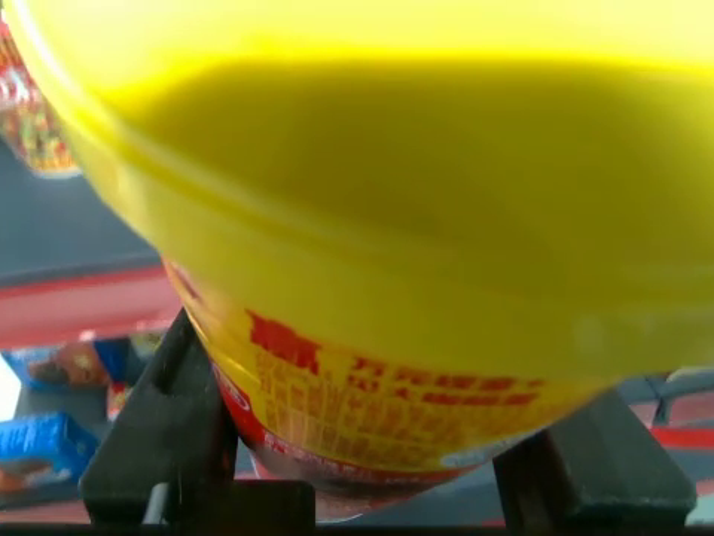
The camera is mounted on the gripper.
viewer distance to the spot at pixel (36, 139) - 11.2 inches
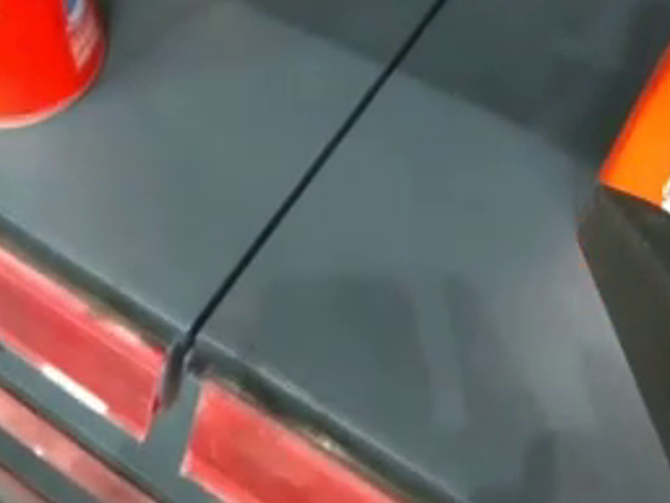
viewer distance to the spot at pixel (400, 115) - 12.4 inches
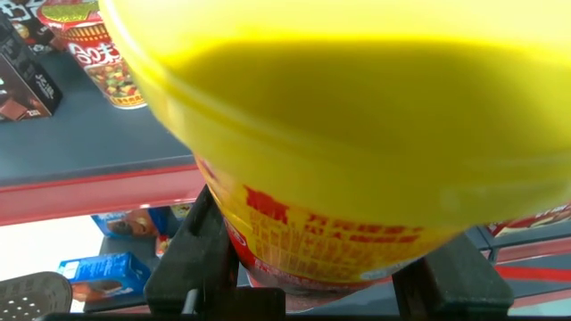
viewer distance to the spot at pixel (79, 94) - 13.4 inches
